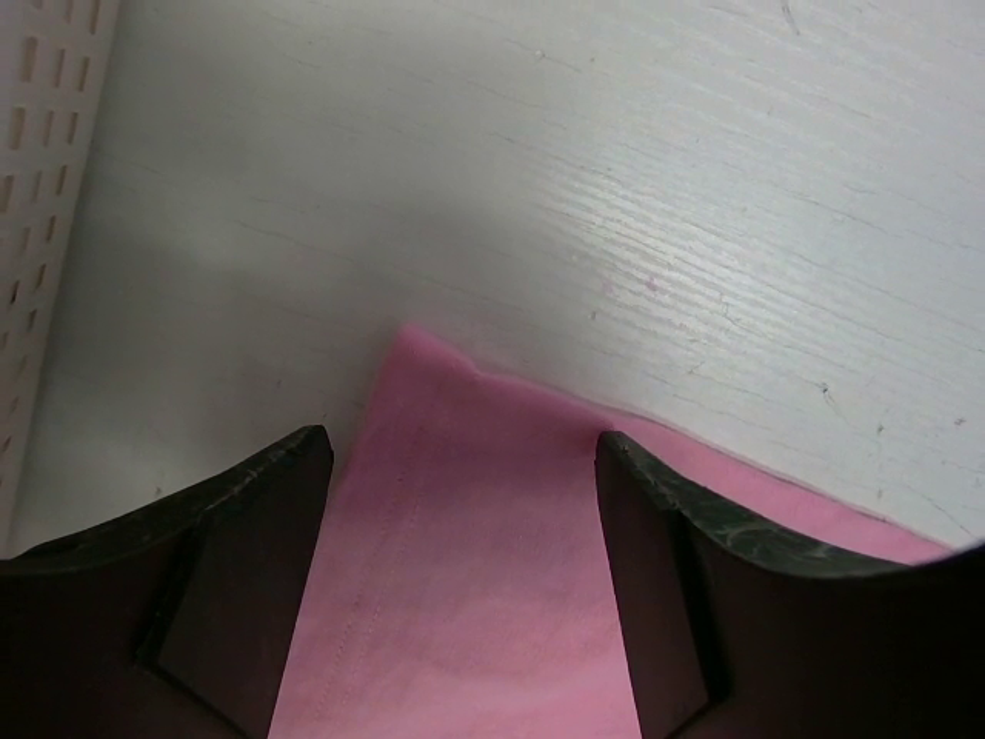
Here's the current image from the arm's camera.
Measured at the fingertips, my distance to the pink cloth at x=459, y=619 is 0.058 m.
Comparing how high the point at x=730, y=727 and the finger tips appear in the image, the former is lower.
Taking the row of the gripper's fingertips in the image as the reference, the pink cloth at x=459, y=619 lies below it.
